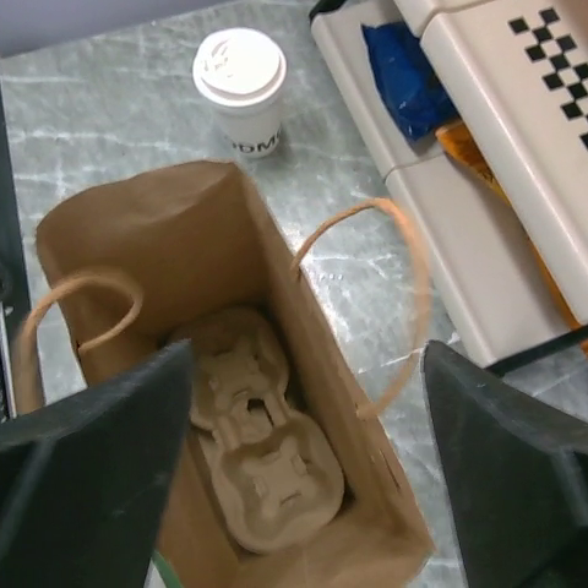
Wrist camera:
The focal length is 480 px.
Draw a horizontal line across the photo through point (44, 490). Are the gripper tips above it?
yes

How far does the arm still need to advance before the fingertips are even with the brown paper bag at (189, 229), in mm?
144 mm

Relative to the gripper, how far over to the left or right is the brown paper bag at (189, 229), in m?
left 0.082 m

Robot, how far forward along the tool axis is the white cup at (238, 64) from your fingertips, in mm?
371 mm

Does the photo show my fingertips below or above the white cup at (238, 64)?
below

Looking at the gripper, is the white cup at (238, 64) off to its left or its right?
left

